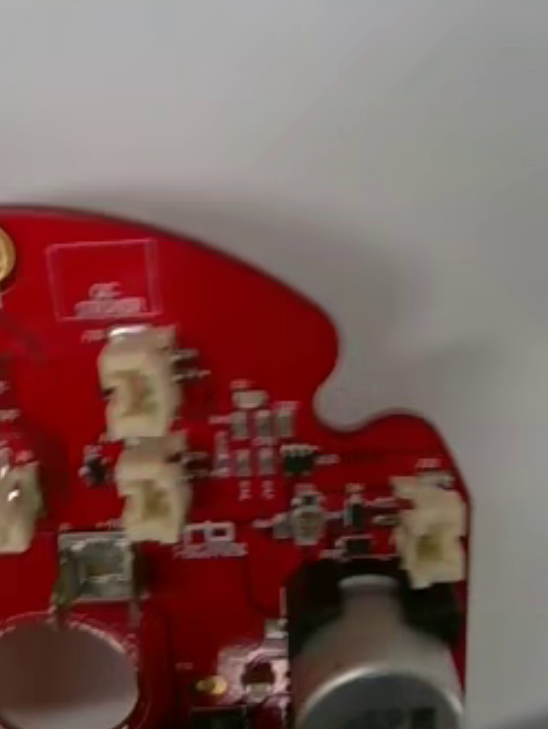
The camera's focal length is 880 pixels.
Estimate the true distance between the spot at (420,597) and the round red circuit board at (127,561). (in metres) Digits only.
0.032

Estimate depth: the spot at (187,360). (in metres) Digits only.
0.091

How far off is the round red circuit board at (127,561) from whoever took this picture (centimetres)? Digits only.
9.6

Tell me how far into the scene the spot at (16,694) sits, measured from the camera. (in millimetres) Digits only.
101

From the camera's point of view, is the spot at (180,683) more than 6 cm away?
Yes

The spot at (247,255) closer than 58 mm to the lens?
No

